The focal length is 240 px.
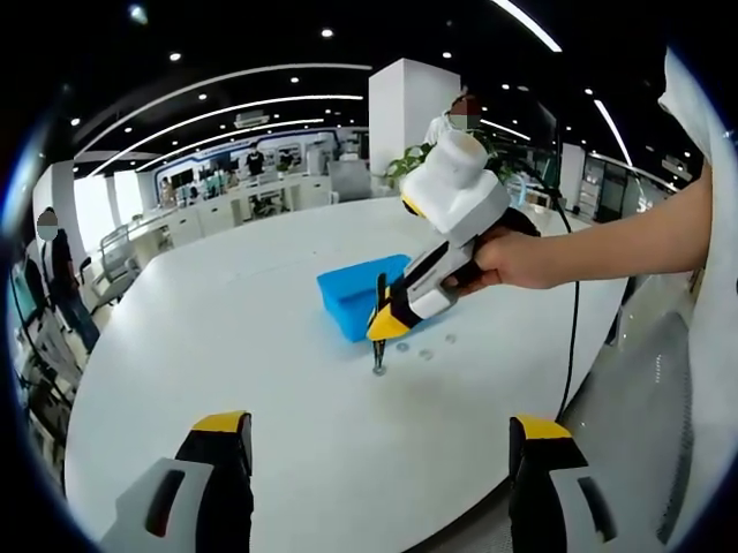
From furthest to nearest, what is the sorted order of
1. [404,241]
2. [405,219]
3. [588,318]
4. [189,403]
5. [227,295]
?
[405,219] → [404,241] → [227,295] → [588,318] → [189,403]

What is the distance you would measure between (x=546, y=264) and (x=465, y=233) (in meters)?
0.08

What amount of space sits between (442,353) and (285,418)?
21.1 cm

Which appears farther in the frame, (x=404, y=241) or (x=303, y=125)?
(x=303, y=125)

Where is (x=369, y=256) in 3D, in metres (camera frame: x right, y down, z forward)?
(-0.029, -0.097, 0.569)

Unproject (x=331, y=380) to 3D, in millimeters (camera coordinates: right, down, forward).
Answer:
(-60, 99, 275)

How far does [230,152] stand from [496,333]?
5285 millimetres

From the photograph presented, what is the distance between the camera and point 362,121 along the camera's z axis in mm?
4441

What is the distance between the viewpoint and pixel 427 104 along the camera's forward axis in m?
2.22

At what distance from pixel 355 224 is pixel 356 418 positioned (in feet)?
2.22

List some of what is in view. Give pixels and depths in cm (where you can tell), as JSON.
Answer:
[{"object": "black cable", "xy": [572, 334]}, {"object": "dark tweezers", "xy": [378, 348], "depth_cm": 26.9}, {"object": "blue container", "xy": [354, 295], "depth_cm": 41.9}]

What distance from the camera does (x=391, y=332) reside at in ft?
0.77

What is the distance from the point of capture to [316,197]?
240.1 centimetres

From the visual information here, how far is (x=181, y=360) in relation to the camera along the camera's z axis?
0.28 meters

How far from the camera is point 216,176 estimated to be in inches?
141.32

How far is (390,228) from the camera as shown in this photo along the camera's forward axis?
2.439ft

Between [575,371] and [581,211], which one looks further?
[581,211]

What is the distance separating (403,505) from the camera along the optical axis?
0.15m
